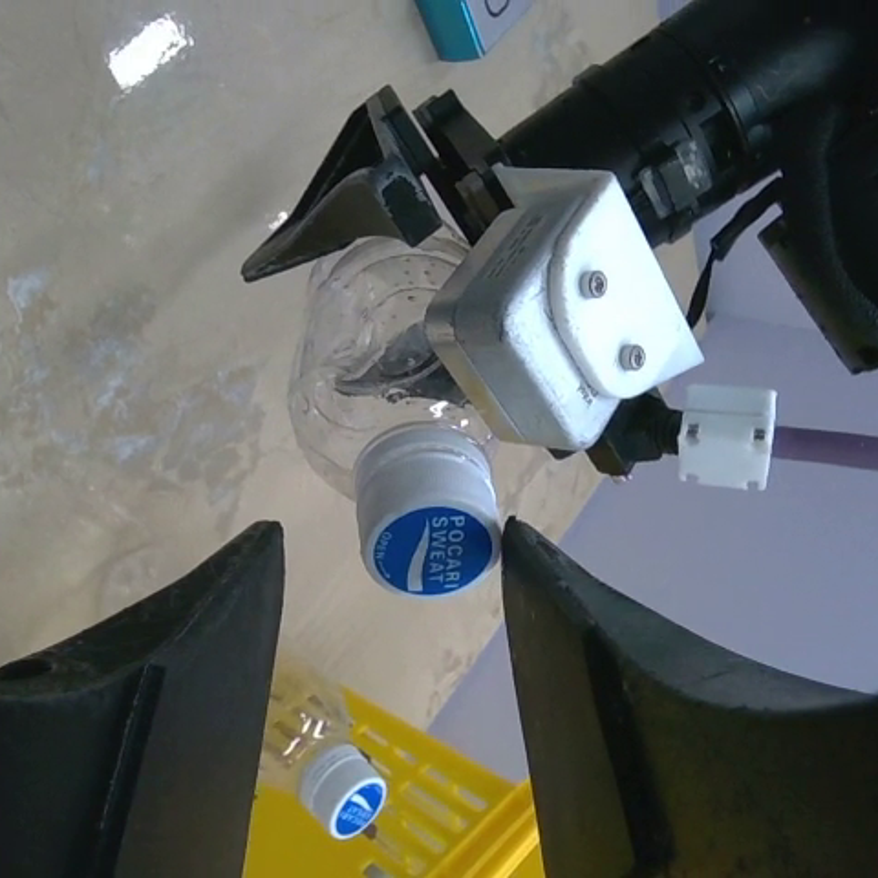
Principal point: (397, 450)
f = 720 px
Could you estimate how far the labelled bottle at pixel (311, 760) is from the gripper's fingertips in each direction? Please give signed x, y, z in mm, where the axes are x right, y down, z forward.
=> (-35, 113, 154)
